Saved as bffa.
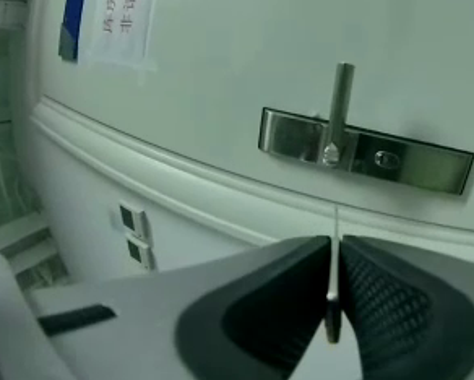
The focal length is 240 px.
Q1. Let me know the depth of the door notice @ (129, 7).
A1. Maybe 44.4 cm.

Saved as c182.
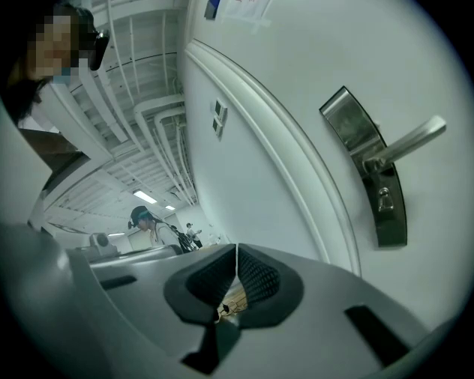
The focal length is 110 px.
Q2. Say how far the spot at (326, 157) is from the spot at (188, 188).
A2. Close to 320.6 cm.

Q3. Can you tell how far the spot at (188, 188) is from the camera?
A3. Around 300.2 cm.

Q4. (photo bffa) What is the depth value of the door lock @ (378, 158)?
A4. Roughly 29.9 cm from the viewpoint.

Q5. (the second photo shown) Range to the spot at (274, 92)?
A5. Maybe 22.4 cm.

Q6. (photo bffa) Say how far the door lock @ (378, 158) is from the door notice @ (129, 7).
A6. About 56.9 cm apart.

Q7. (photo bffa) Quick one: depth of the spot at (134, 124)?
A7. It's 54.7 cm away.

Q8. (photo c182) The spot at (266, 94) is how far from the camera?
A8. 24.7 cm from the camera.

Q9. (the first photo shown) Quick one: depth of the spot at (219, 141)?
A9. 44.0 cm.

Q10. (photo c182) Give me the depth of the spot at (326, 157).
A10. I'd say 20.1 cm.

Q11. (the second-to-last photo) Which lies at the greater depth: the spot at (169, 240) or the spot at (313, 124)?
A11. the spot at (169, 240)

